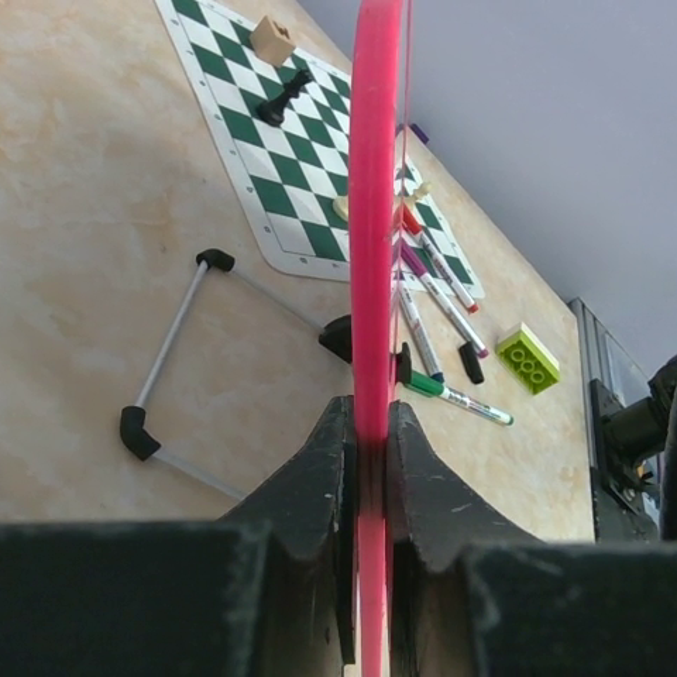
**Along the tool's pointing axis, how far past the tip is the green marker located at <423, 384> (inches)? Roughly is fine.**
8 in

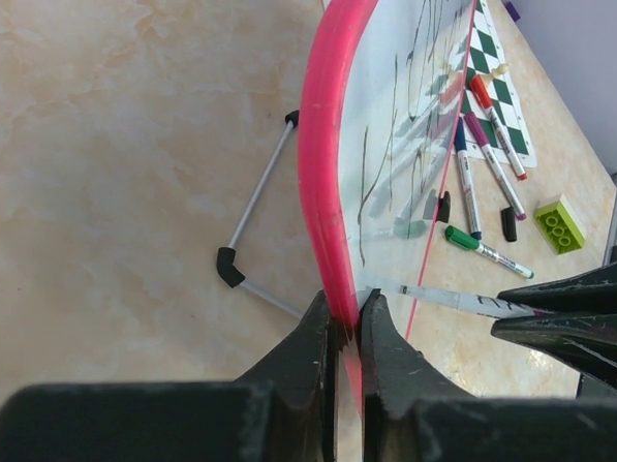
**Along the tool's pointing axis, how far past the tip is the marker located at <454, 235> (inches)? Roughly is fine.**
8 in

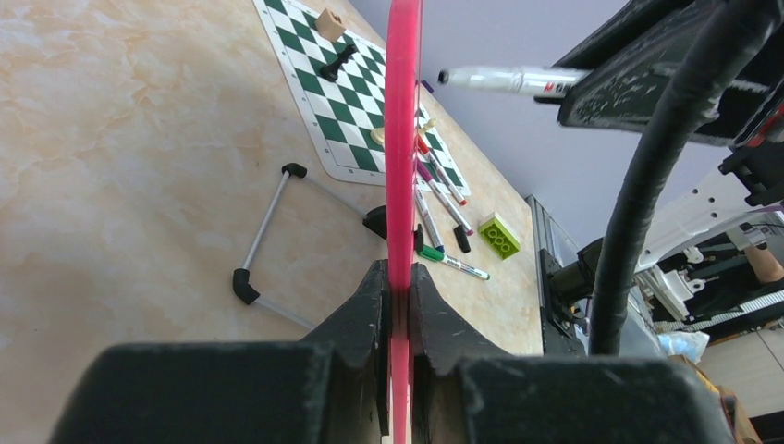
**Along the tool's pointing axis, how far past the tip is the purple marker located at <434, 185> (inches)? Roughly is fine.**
13 in

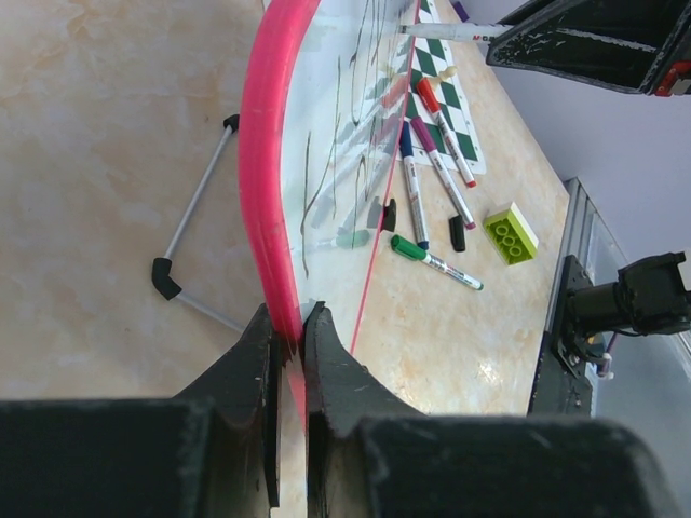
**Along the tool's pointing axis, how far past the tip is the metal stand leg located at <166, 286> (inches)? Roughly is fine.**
3 in

